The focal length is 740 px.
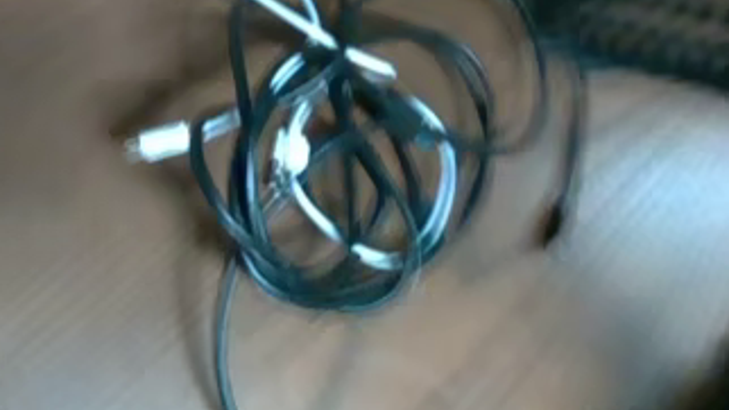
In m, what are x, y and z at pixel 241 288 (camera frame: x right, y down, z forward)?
(-0.050, 0.033, 0.290)

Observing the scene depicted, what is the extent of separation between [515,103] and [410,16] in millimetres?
75

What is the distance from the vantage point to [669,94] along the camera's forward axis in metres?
0.48

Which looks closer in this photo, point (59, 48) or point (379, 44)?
point (59, 48)

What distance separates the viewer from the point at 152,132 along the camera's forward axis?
0.28 m

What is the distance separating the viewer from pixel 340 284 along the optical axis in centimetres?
31.2

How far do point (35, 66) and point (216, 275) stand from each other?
4.06 inches

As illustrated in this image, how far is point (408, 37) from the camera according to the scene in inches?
14.23

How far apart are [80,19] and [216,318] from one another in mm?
126

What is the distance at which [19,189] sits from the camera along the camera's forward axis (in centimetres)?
24.7

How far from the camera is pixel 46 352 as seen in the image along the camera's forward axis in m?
0.24

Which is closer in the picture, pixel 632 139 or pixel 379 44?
pixel 379 44

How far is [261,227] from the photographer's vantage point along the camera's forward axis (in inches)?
11.12

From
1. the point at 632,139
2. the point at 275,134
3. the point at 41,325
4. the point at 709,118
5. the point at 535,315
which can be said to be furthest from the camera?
the point at 709,118

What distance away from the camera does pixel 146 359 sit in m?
0.26

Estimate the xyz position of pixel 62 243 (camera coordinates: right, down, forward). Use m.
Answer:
(-0.108, 0.014, 0.253)

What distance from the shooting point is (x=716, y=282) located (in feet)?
1.55

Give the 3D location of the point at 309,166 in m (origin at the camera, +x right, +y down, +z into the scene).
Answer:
(-0.024, -0.016, 0.310)

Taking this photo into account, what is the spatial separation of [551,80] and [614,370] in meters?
0.16

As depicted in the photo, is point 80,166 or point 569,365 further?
point 569,365

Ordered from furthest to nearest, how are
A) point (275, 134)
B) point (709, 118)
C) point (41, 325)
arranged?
point (709, 118) > point (275, 134) > point (41, 325)

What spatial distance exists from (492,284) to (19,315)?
8.63 inches

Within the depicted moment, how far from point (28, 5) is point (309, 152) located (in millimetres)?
123
